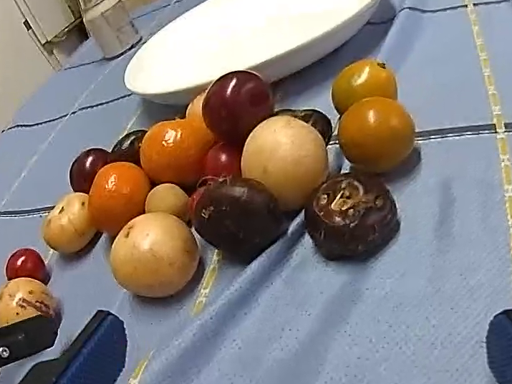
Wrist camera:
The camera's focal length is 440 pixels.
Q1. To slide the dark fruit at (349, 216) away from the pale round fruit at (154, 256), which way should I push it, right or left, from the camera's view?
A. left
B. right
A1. B.

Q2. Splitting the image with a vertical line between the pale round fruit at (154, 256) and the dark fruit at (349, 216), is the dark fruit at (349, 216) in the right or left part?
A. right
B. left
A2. A.

